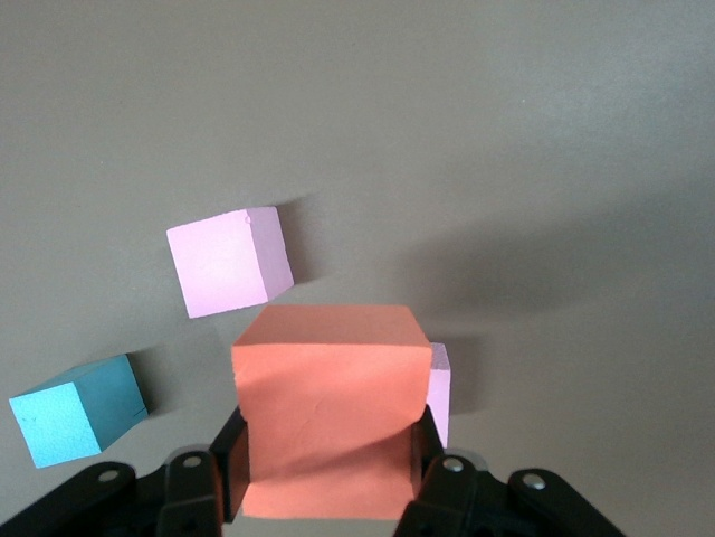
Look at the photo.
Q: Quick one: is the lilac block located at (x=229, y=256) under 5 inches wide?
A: yes
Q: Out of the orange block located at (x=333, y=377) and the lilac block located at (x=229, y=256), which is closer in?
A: the orange block
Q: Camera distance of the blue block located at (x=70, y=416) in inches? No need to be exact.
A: 13 inches
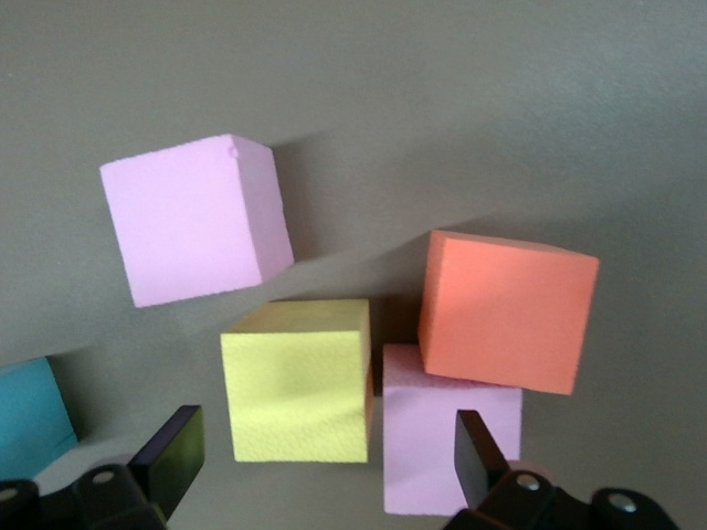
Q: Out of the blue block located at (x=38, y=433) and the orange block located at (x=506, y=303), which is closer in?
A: the orange block
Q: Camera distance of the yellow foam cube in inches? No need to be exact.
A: 7 inches
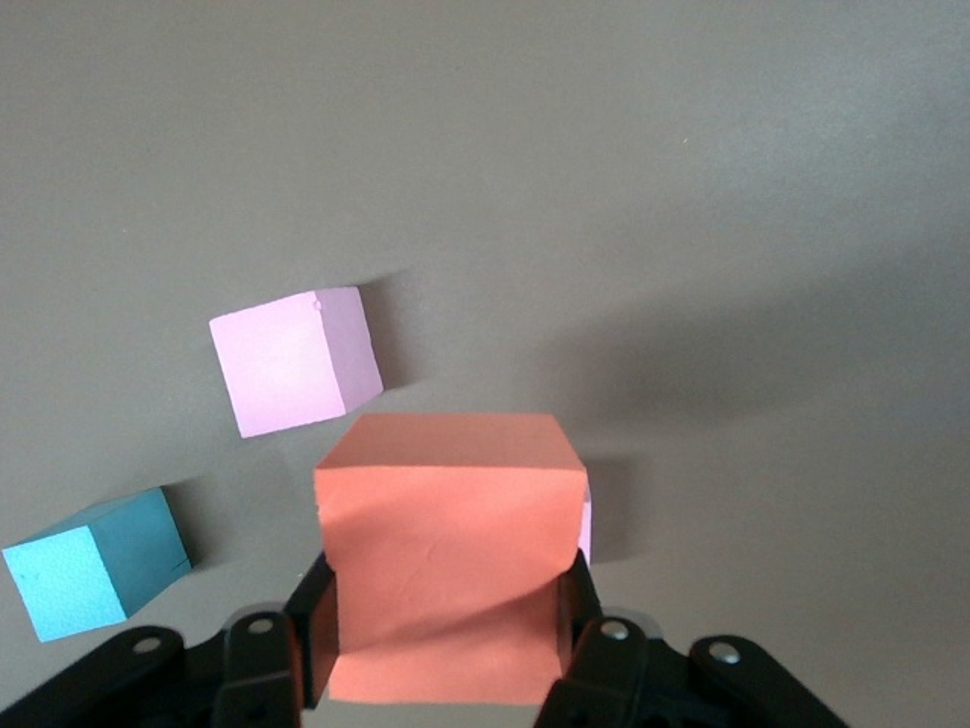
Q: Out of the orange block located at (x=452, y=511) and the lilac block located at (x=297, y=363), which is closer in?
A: the orange block
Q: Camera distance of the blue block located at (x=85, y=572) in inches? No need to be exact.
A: 13 inches
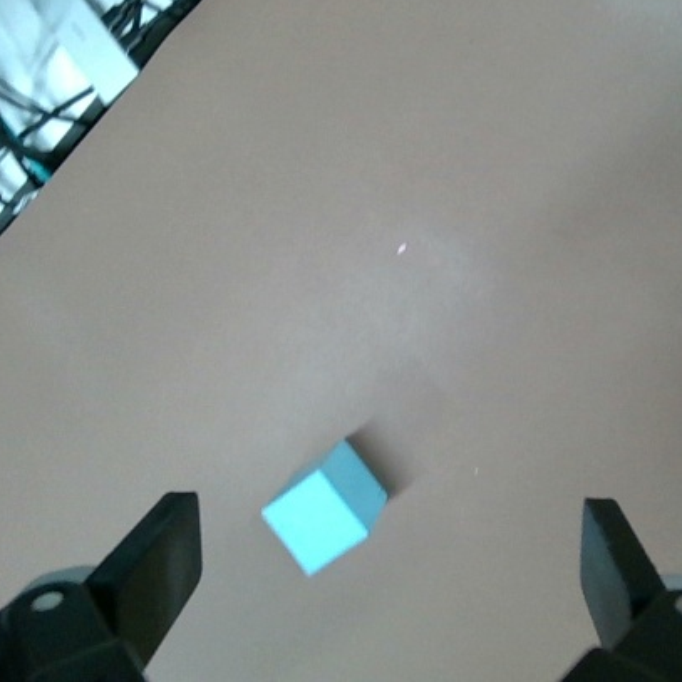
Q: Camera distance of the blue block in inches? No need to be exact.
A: 18 inches
